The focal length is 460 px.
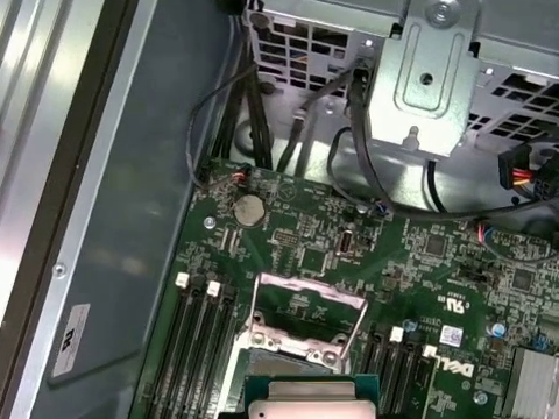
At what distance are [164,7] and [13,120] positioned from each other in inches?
9.18

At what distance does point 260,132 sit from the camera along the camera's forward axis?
0.32 metres

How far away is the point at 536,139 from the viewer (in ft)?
0.97

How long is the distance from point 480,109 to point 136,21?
0.21m

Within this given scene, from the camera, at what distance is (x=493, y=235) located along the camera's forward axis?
0.975 feet

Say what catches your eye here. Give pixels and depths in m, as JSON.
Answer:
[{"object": "cpu cover", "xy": [302, 319], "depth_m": 0.293}]

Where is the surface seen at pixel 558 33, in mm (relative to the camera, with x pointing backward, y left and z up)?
(-232, -138, 87)

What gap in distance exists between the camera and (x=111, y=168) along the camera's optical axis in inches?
6.55

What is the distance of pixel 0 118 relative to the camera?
0.35 m

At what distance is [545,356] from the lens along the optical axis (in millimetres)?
275

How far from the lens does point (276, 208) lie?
306mm

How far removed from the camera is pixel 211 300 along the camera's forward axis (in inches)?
11.45

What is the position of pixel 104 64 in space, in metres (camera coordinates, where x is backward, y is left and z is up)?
(-0.164, 0.062, 0.051)

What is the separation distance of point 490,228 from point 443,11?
137 mm

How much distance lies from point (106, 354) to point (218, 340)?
7.7 centimetres

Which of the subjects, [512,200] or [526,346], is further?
[512,200]

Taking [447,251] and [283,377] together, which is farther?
[447,251]

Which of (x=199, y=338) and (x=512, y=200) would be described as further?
(x=512, y=200)
